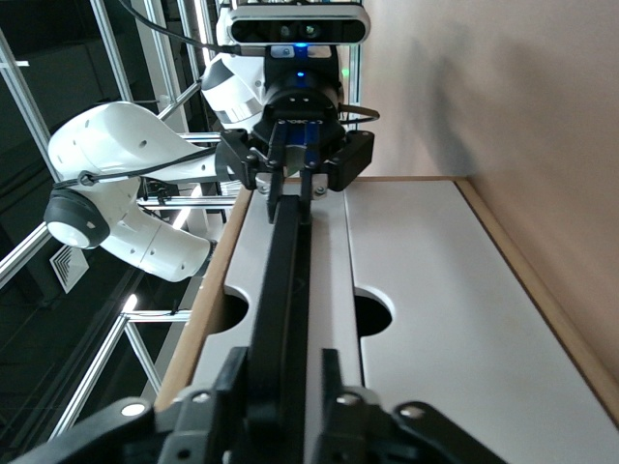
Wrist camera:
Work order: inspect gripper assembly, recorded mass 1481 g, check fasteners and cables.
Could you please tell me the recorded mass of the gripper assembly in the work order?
1481 g

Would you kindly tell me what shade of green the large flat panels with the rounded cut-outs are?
The panels are actually white or pale grey, not green.

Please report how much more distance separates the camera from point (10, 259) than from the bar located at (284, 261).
104 cm

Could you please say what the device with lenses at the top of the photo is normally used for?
It is a camera, normally used to capture images of what is in front of it.

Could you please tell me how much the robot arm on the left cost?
Sorry, the photo can't show that.

